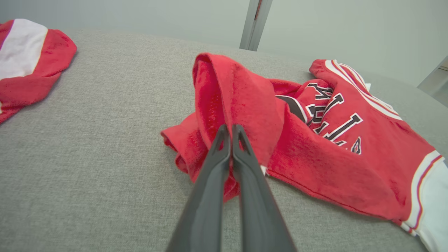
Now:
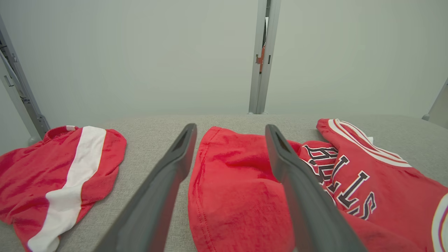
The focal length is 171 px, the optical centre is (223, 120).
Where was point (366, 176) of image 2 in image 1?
[359, 119]
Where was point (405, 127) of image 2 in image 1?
[399, 89]
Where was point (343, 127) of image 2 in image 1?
[342, 68]
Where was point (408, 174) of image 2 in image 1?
[399, 127]
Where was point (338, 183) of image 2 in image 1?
[325, 123]
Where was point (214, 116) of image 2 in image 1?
[196, 41]
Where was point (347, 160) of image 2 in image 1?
[342, 99]
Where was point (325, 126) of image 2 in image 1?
[321, 66]
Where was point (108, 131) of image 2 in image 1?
[52, 30]
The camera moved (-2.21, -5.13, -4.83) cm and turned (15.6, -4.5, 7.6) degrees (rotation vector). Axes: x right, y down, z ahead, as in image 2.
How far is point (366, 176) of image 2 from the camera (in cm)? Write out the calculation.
Same point in image 1: (359, 119)
Lens distortion: too large to triangulate
Depth ≈ 23.1 cm
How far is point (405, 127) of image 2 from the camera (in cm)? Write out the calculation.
Same point in image 1: (399, 89)
Lens distortion: too large to triangulate
Depth ≈ 45.3 cm
